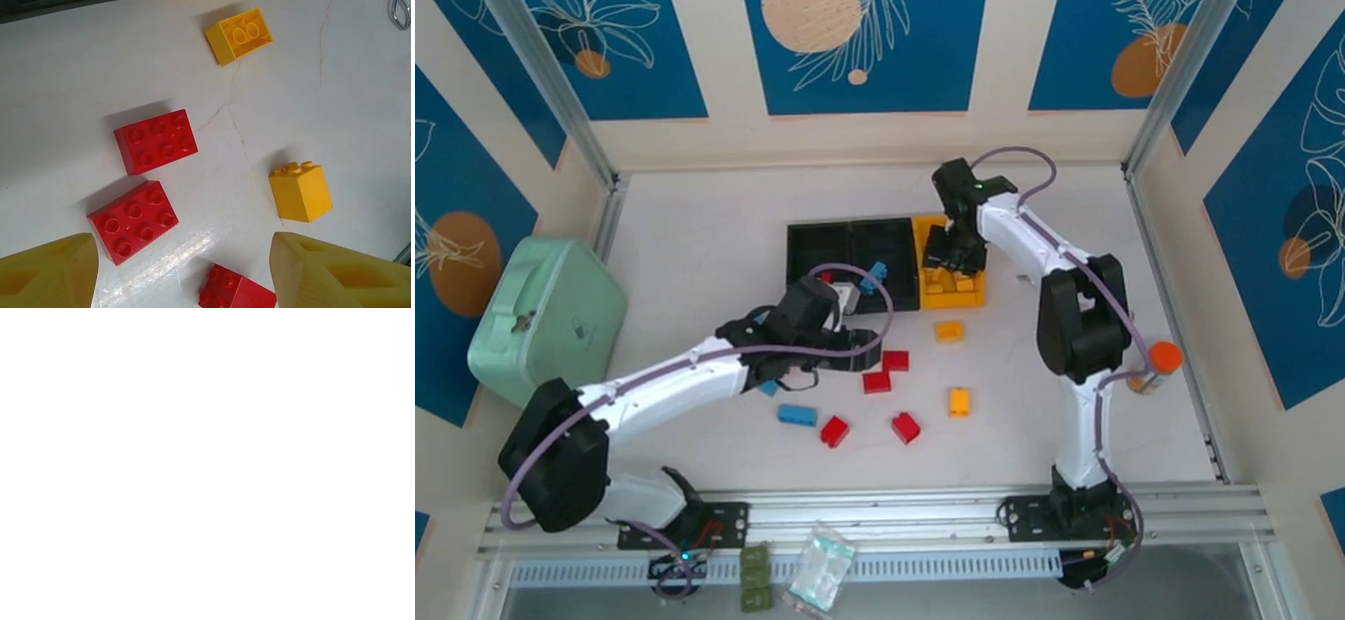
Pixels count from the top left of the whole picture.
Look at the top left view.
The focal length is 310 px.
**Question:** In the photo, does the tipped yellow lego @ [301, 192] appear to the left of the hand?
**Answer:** no

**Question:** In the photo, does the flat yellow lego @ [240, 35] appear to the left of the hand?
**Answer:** no

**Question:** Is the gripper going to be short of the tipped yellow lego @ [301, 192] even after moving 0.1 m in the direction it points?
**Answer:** yes

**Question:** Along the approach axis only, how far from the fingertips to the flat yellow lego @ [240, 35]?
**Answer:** about 0.187 m

